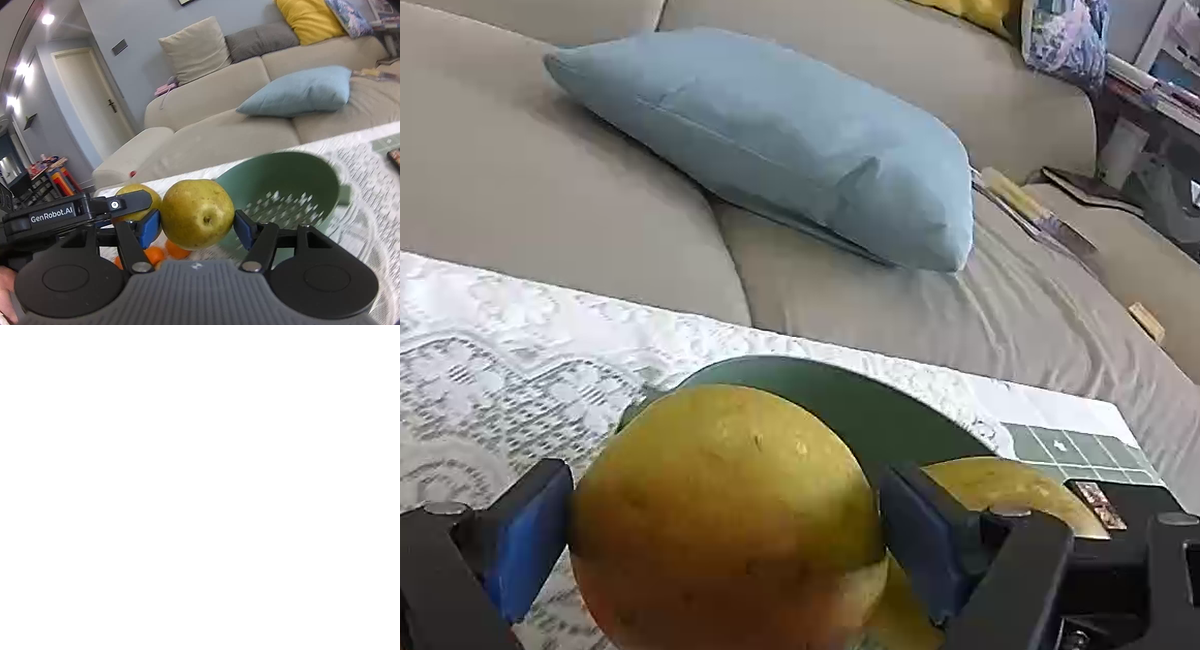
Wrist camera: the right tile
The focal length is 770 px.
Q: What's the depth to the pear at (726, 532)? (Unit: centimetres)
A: 12.4 centimetres
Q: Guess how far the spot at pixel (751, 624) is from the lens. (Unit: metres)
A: 0.124 metres
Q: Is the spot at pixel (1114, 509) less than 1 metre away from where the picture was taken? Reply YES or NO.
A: YES
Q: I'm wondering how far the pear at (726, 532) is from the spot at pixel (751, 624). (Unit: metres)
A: 0.017 metres
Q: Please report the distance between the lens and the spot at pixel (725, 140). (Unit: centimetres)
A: 71.7 centimetres
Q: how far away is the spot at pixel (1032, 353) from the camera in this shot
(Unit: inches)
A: 31.8 inches
